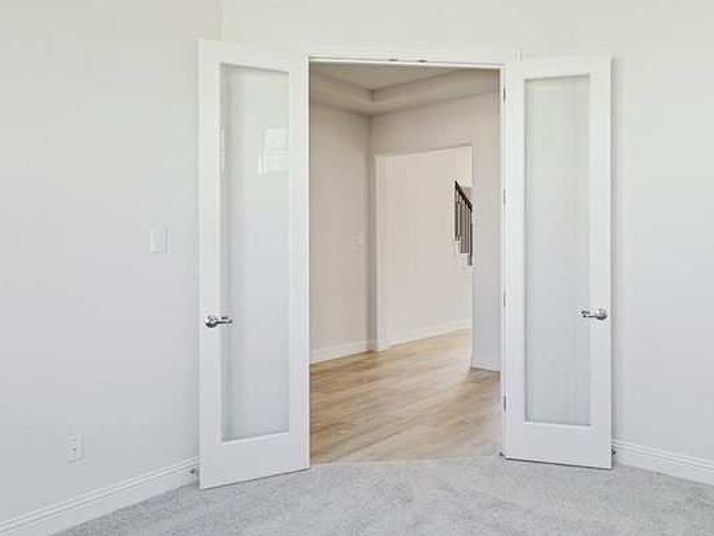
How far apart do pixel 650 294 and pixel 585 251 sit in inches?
16.6

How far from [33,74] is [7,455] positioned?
1.60 metres

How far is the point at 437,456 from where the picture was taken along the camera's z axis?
360cm

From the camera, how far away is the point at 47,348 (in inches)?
108

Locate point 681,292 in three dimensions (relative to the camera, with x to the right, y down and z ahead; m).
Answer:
(1.75, 0.13, 3.17)

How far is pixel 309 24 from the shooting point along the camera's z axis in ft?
11.3

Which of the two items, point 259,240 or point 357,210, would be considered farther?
point 357,210

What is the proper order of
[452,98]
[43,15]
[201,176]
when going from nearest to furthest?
[43,15] → [201,176] → [452,98]

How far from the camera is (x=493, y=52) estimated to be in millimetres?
3506

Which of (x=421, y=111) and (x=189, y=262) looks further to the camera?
(x=421, y=111)

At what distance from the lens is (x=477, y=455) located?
3.60 meters

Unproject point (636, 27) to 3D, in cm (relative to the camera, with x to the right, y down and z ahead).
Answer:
(158, -136, 330)

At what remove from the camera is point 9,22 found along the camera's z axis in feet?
8.47

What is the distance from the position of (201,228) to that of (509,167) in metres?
1.75

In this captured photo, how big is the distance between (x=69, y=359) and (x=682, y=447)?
10.2 feet

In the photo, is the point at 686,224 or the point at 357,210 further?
the point at 357,210

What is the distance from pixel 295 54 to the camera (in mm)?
3383

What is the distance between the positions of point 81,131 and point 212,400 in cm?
144

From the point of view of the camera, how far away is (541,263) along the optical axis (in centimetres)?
354

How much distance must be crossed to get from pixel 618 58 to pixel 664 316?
4.89ft

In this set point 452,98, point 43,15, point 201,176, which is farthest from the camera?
point 452,98

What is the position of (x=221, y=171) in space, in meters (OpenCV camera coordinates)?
(-0.71, -0.52, 3.28)

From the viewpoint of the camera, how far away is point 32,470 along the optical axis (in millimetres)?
2733
